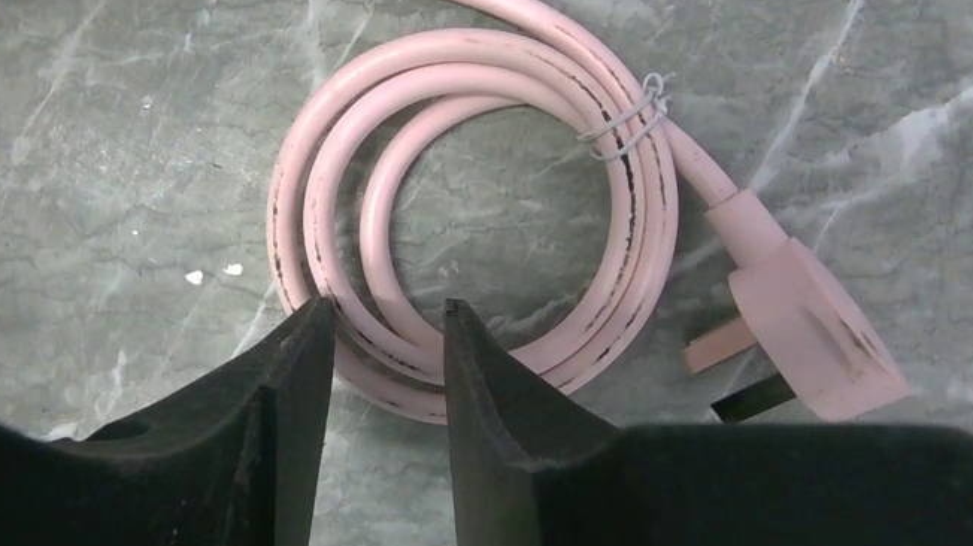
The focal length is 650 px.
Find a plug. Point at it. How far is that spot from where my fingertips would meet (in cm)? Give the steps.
Where the fingertips would meet: pixel (385, 312), depth: about 14.9 cm
Plug: pixel (809, 327), depth: about 12.7 cm
Forward = object depth - fingertip depth = 12.7 - 14.9 = -2.2 cm
Right of the fingertips: about 8.5 cm
Down from the fingertips: about 0.0 cm
Total distance = sqrt(forward^2 + right^2 + down^2) = sqrt((-2.2)^2 + 8.5^2 + 0.0^2) = 8.8 cm
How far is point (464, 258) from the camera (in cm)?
16.0
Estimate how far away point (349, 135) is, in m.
0.152
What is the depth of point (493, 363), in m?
0.101
